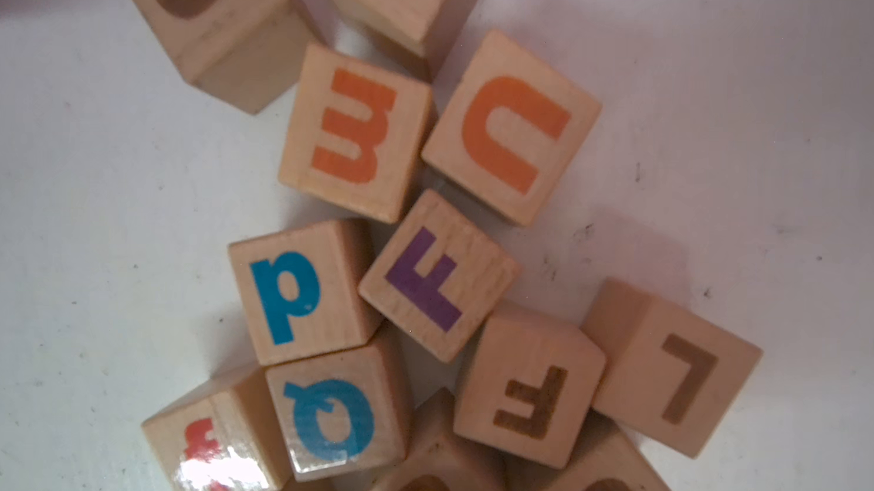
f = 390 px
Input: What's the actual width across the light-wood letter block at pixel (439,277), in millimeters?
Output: 29
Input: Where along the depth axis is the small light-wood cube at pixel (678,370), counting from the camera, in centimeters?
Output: 9.5
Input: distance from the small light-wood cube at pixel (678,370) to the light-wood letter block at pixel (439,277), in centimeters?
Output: 6.1
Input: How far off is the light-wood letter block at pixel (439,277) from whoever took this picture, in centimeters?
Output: 9.5
